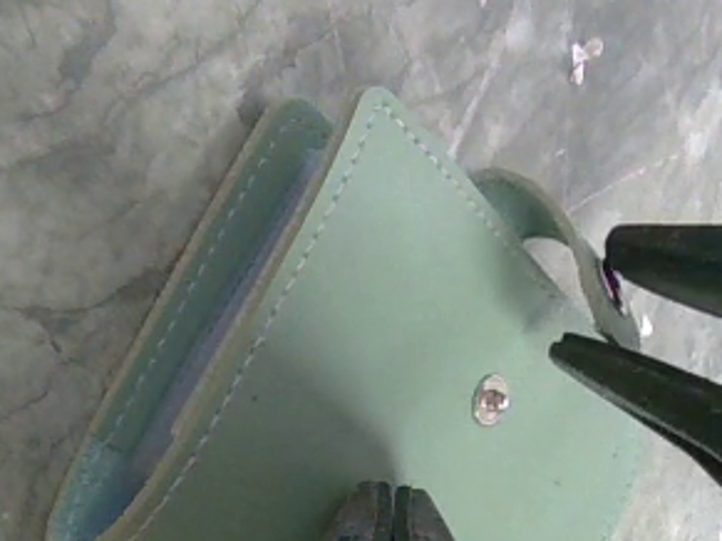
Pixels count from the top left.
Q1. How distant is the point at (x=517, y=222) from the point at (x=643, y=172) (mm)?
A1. 62 millimetres

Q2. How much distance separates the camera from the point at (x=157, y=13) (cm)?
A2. 13.6 centimetres

